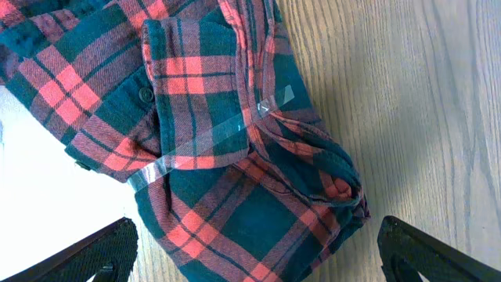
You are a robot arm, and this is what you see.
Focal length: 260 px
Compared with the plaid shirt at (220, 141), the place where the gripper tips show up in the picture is lower.
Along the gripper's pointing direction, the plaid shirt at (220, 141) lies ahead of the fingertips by 0.11 m.
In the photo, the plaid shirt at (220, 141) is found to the left of the gripper.
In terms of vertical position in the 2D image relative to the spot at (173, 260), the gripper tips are further up.
